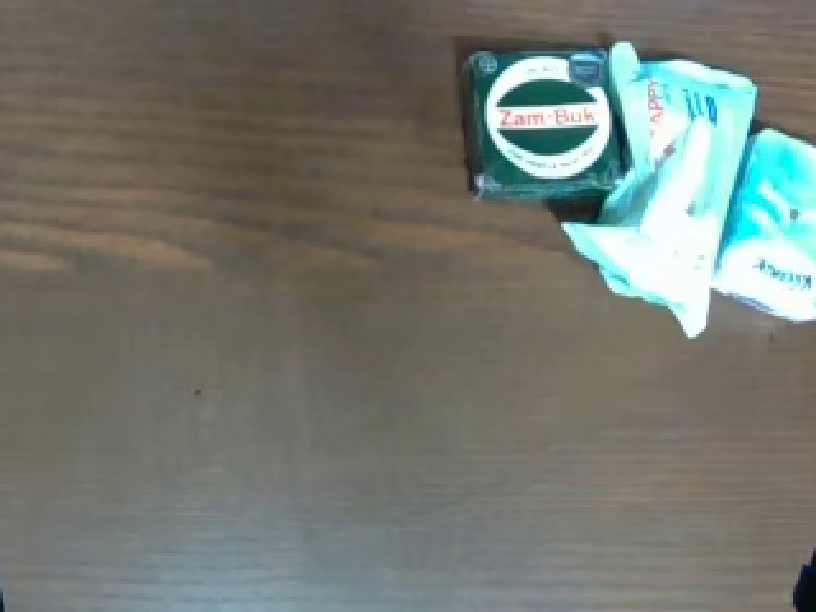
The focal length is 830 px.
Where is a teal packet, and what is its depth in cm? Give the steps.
Pixel: (796, 197)
Endpoints: (767, 309), (808, 146)
Size in the image = √((808 - 767)² + (309 - 146)²) = 168 px
Real size ≈ 7.7 cm
Distance from the camera = focal length × real size / size in the image = 830 × 7.7 / 168 = 38.0 cm
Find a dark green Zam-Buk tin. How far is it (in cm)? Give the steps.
Pixel: (546, 149)
Endpoints: (543, 53), (546, 201)
Size in the image = √((546 - 543)² + (201 - 53)²) = 148 px
Real size ≈ 6.6 cm
Distance from the camera = focal length × real size / size in the image = 830 × 6.6 / 148 = 37.0 cm
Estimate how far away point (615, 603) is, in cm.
35.7
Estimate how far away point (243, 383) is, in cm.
35.6
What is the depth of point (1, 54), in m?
0.369
